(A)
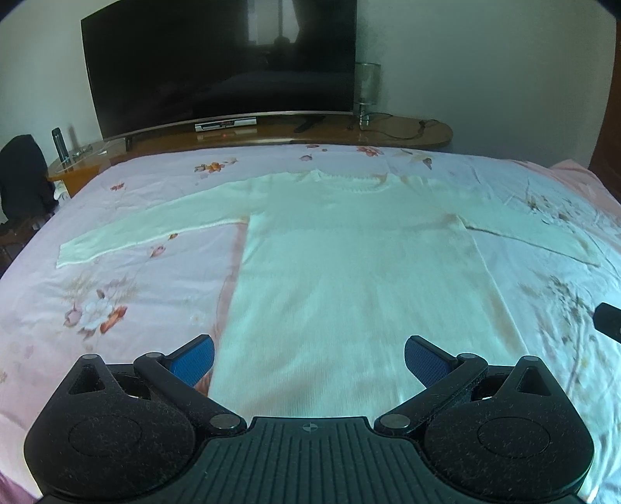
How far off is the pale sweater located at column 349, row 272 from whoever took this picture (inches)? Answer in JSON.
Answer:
{"value_in": 14.9}
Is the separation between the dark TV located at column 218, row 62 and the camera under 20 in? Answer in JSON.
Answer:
{"value": false}
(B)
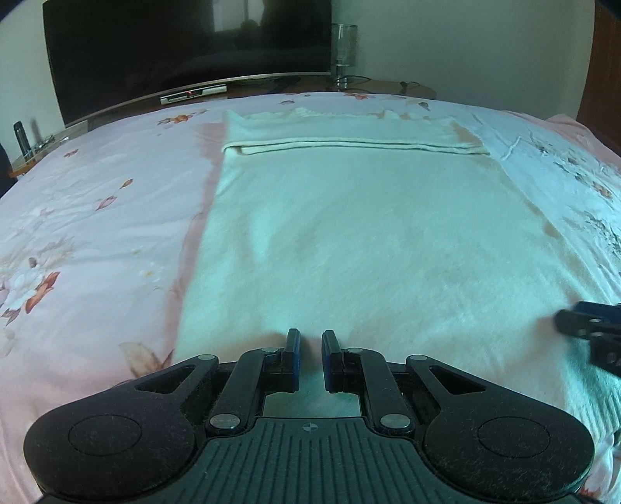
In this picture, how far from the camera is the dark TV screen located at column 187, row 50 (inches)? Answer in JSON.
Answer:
{"value_in": 30.1}
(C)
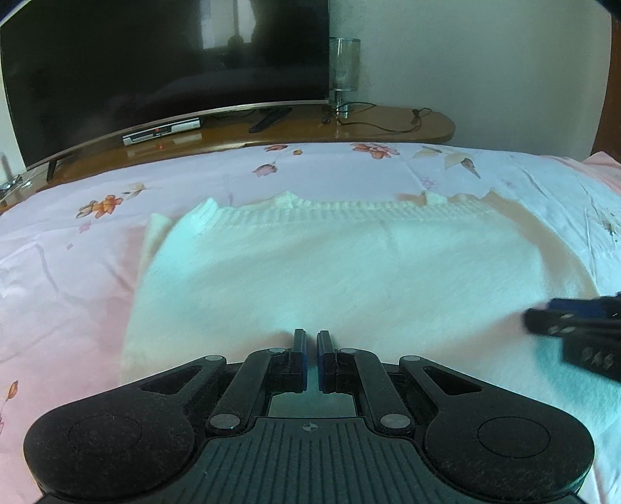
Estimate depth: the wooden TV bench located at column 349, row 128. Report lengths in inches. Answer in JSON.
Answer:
{"value_in": 29.3}
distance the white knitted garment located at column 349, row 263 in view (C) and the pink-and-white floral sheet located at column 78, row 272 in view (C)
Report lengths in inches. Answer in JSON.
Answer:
{"value_in": 9.9}
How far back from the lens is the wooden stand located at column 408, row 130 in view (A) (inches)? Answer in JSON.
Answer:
{"value_in": 42.9}
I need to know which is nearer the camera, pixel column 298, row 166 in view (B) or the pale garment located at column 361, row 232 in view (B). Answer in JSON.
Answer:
{"value": "pale garment located at column 361, row 232 in view (B)"}
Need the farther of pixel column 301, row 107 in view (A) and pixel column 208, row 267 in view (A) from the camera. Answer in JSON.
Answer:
{"value": "pixel column 301, row 107 in view (A)"}
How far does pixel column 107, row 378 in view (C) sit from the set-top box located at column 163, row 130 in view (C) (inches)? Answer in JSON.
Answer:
{"value_in": 33.6}
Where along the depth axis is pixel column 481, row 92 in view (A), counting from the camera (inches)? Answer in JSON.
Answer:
{"value_in": 42.6}
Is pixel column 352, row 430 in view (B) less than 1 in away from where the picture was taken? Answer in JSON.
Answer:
{"value": false}
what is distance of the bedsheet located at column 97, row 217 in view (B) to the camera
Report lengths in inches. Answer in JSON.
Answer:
{"value_in": 9.4}
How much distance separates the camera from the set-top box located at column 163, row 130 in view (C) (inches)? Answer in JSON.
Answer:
{"value_in": 29.3}
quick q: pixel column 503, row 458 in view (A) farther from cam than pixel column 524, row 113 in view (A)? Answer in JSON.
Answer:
{"value": false}
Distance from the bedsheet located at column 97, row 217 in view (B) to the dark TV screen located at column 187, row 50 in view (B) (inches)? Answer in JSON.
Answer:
{"value_in": 37.0}
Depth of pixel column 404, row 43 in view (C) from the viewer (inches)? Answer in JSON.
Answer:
{"value_in": 31.8}
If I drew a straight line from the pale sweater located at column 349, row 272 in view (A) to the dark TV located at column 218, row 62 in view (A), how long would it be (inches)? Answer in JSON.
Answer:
{"value_in": 40.9}
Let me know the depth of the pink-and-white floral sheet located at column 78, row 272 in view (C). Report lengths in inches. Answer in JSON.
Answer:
{"value_in": 8.3}
